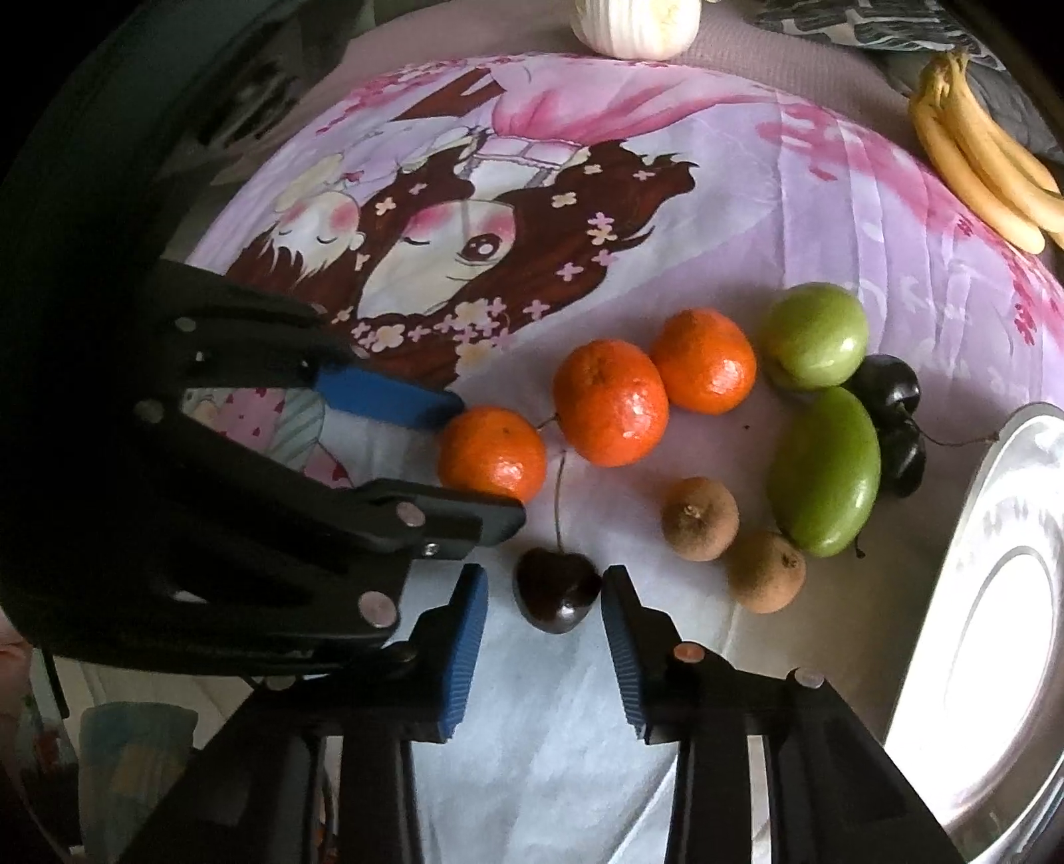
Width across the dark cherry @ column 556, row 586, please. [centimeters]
2.6 cm
